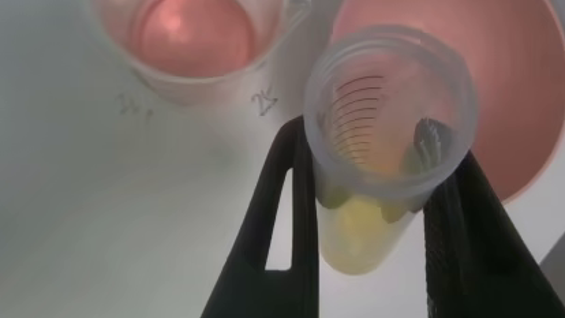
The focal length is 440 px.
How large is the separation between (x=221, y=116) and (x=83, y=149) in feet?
0.260

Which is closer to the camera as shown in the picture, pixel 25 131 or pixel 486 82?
pixel 25 131

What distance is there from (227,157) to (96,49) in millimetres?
96

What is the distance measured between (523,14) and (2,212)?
12.48 inches

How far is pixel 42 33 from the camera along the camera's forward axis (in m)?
0.259

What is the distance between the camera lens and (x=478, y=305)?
0.232ft

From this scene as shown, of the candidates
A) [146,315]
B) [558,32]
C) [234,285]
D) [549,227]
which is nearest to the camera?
[234,285]

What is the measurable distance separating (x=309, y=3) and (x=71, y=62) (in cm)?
14.3

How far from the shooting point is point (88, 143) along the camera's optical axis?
0.866 feet

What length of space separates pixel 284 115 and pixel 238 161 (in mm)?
41

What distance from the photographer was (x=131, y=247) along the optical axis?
0.884 feet

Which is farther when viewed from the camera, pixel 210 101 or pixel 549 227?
pixel 549 227

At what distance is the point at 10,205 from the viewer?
0.846 ft

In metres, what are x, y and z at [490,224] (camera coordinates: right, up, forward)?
(0.041, -0.013, 0.084)

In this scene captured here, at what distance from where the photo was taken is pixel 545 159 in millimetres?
237

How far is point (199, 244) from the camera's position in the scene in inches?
10.89

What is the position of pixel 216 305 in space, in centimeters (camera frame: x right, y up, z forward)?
(-1.1, -2.5, 7.8)

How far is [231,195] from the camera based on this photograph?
279mm

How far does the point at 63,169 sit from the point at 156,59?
0.081 metres

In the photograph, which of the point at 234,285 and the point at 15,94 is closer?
the point at 234,285

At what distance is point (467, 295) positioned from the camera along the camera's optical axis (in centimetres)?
7.3

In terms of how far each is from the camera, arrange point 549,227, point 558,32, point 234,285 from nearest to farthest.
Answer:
point 234,285
point 558,32
point 549,227

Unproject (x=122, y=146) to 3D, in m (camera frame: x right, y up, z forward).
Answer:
(-0.092, 0.007, 0.267)
